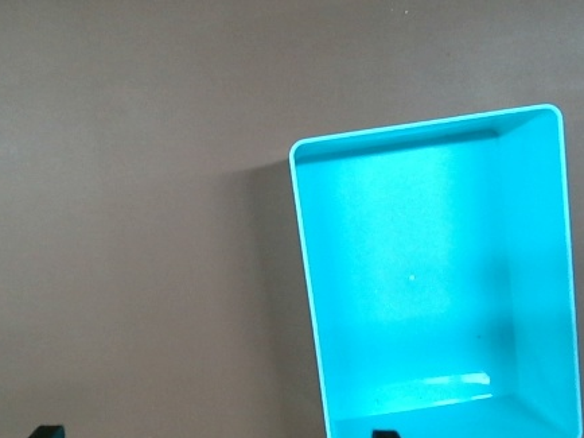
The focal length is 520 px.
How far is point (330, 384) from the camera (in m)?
0.593
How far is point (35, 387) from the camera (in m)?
0.590
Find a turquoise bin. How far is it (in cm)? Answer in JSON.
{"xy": [435, 233], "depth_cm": 57.4}
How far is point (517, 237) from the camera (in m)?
0.560
